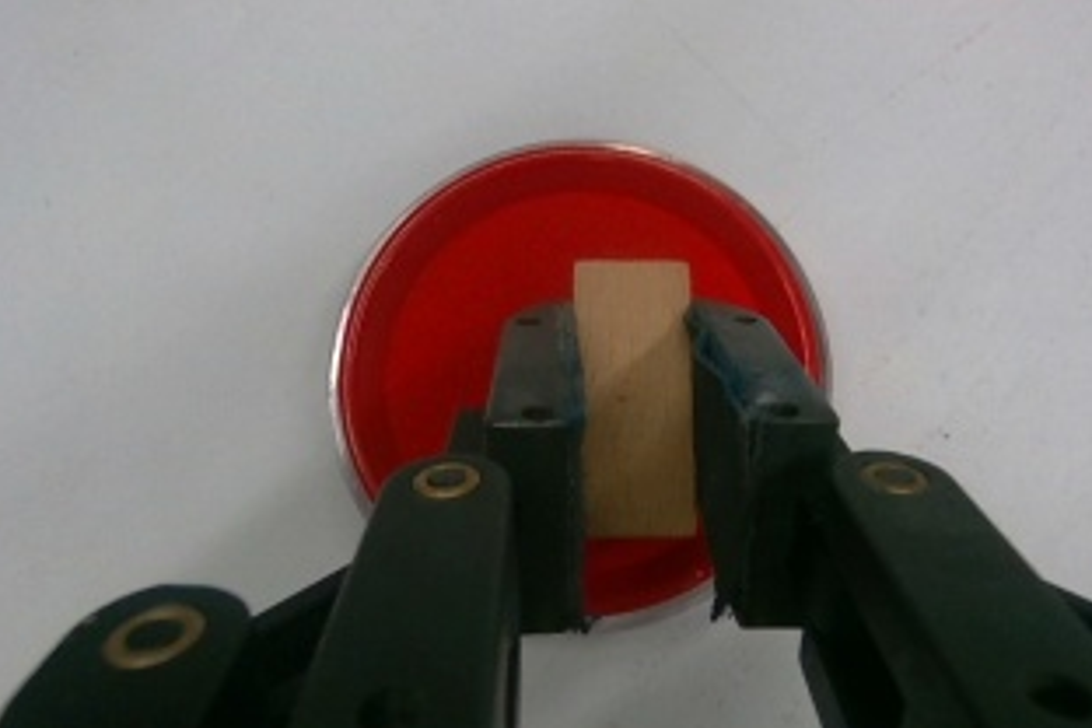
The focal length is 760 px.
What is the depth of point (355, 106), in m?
0.144
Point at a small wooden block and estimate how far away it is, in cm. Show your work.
Location: (631, 292)
Edge pixels: (630, 262), (640, 535)
Span in the image = sqrt((640 - 630)^2 + (535 - 262)^2) = 273 px
True span: about 3.6 cm
Depth = focal length * true span / span in the image = 760 * 3.6 / 273 = 10.0 cm
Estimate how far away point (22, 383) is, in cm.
13.7
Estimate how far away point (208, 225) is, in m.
0.141
